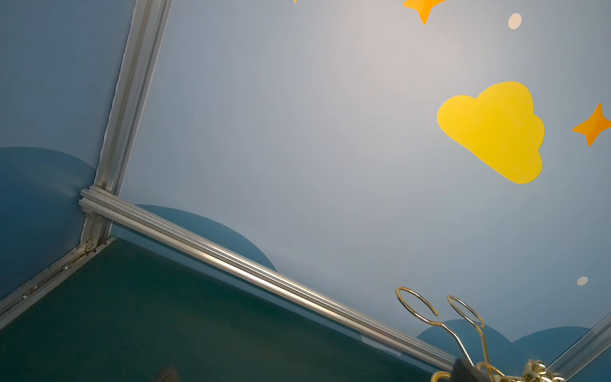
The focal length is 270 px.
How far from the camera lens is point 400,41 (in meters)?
0.47

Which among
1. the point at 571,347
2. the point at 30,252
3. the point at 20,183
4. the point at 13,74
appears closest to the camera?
the point at 13,74

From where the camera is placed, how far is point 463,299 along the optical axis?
627 mm

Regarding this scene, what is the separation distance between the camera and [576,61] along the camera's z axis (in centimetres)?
47.1

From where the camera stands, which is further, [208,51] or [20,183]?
[208,51]

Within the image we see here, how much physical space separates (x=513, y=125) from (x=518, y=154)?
0.184 feet

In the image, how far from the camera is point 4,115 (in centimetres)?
32.9

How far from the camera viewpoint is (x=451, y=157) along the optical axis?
0.52 m

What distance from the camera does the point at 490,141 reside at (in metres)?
0.51

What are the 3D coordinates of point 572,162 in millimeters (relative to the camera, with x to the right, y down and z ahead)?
(526, -51, 524)

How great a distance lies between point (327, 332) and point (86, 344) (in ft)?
1.43

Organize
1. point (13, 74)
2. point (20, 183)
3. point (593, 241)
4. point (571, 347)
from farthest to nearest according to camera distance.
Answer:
point (571, 347) > point (593, 241) > point (20, 183) > point (13, 74)

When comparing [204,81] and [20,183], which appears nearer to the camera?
[20,183]

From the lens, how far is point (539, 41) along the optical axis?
463mm

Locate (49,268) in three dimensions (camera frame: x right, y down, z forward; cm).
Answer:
(-40.7, 11.5, 43.2)

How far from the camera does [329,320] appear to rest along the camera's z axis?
2.016 feet

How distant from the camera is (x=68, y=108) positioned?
0.41 metres

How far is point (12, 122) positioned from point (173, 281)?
306mm

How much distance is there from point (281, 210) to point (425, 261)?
343mm

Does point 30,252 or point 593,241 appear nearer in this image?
point 30,252

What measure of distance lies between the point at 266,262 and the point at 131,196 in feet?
0.97

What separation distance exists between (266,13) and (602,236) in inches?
31.91

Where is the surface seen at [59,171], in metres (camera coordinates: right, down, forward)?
(-0.379, -0.025, 0.435)
